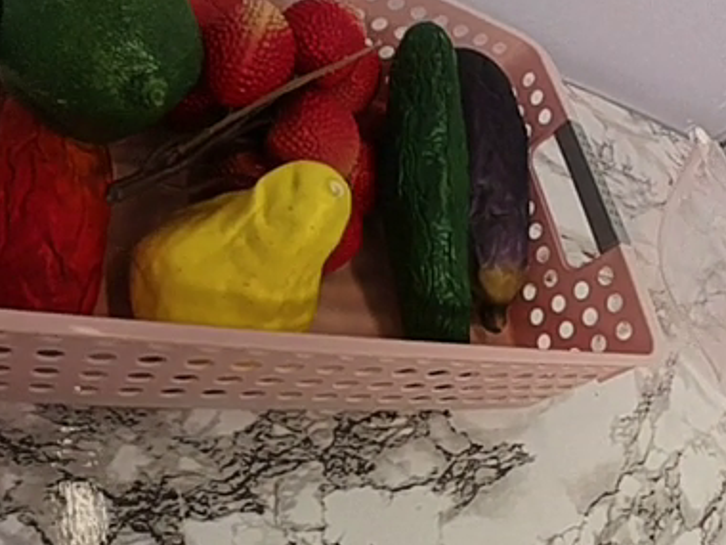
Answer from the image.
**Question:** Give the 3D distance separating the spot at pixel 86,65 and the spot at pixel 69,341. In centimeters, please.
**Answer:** 7.4

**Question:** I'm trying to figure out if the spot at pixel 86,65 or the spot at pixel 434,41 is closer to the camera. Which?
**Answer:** spot at pixel 86,65

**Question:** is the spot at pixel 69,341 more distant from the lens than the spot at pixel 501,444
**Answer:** no

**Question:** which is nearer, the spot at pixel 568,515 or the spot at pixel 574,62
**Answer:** spot at pixel 568,515

